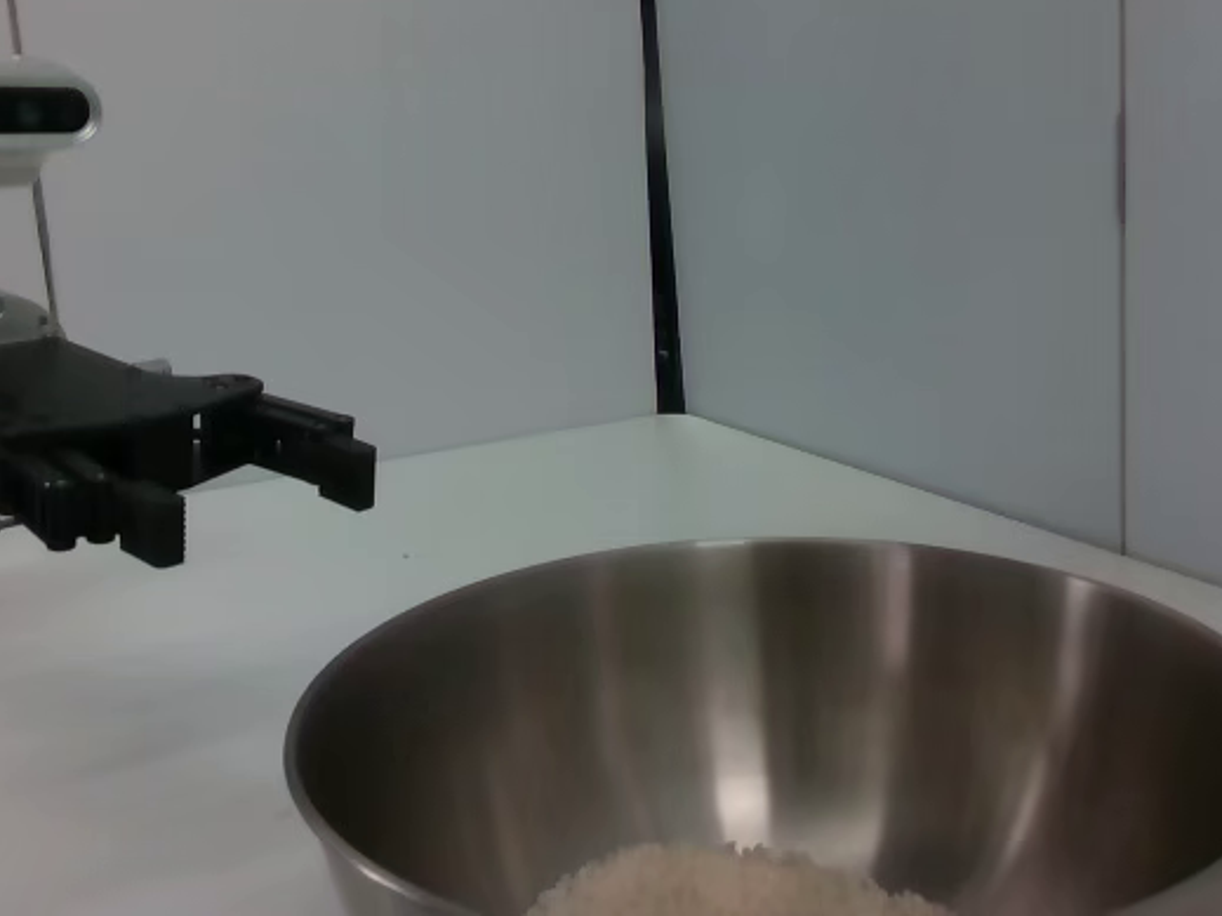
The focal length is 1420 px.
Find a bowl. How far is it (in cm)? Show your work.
Position in the image: (895, 660)
Edges: (778, 540), (778, 846)
Apparent size = 846 - 540 = 306 px
Actual size ≈ 8.5 cm
Depth = focal length · actual size / apparent size = 1420 · 8.5 / 306 = 39.4 cm
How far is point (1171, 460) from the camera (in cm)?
63.3
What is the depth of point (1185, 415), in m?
0.623
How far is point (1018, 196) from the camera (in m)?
0.692
